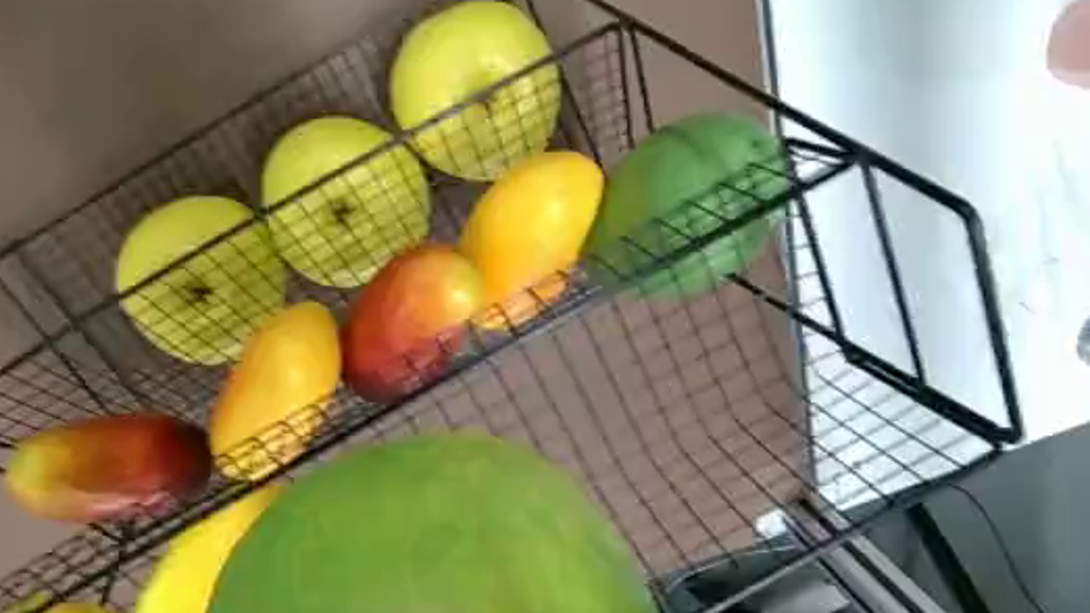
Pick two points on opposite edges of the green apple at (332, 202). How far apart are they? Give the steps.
Physical span ~ 10.5 cm
Endpoints: (277, 243), (407, 148)
Apparent span = sqrt((407 - 277)**2 + (243 - 148)**2) = 161 px
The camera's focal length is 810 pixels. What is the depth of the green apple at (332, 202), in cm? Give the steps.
Depth = focal length * physical span / apparent span = 810 * 10.5 / 161 = 52.8 cm
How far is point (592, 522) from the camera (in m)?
0.130
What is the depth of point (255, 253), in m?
0.530
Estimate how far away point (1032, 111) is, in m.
0.697
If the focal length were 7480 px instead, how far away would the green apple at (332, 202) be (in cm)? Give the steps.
Depth = focal length * physical span / apparent span = 7480 * 10.5 / 161 = 487.8 cm
